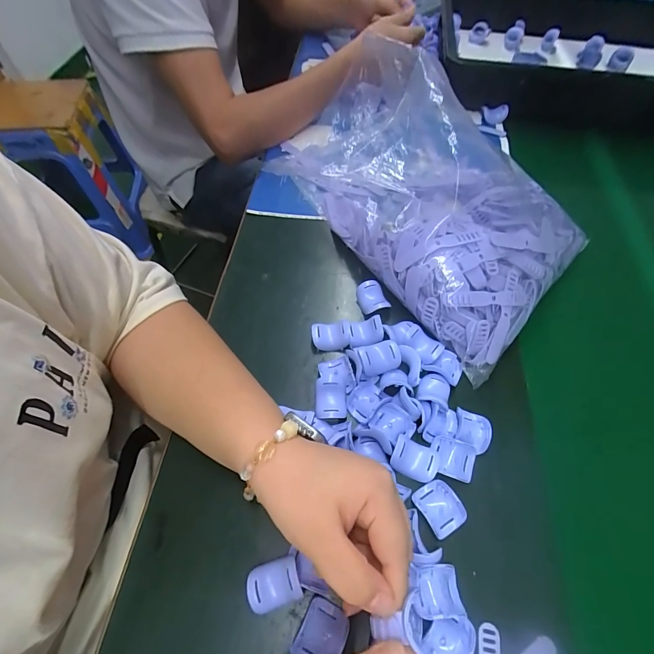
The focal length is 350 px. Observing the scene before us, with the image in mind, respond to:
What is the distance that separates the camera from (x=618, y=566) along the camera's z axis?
1.508ft

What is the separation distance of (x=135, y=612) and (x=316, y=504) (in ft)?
0.61

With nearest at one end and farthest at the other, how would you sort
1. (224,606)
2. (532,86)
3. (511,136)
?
(224,606) → (532,86) → (511,136)

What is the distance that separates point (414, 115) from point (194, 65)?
323 millimetres

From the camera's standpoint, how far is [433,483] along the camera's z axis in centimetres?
28.9

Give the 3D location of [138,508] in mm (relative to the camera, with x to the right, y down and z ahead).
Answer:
(-177, 170, 327)

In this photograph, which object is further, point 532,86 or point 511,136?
point 511,136

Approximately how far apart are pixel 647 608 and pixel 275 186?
752 mm

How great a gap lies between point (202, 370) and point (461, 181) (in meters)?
0.40

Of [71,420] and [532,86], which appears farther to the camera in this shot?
[532,86]

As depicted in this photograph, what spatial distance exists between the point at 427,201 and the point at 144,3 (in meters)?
0.44

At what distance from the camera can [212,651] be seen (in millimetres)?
249

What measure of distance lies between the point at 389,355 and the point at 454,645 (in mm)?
220

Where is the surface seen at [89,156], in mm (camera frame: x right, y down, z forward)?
(-739, -530, 1119)

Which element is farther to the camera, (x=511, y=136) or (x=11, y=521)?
(x=511, y=136)

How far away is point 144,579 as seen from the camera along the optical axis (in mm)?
265

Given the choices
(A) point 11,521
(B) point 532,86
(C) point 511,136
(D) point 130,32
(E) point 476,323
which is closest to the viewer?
(A) point 11,521

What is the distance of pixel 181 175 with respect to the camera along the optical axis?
0.74 metres

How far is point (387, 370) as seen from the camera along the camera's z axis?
0.34 metres

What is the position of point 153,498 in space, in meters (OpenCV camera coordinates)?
(-0.143, 0.142, 0.288)

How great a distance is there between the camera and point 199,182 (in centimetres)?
74.1

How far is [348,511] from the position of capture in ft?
0.65

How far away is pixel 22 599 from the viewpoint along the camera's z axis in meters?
0.18
